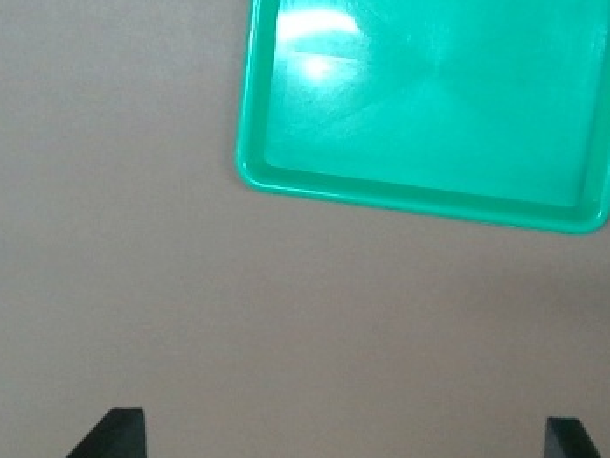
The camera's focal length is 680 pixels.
So how far away from us is the point at x=492, y=291 in this picture? A rough figure will do.
62 cm
Can you tell how far the green tray seen at x=444, y=67 is from the camera? A rough figure will do.
59 cm
Give me the range from the camera to the point at x=602, y=294. A rough figure will do.
61 cm
i need the depth for the point at x=462, y=261
A rough figure will do.
62 cm
I'd like the distance from the camera to the point at x=476, y=79. A rough figure will do.
59 cm
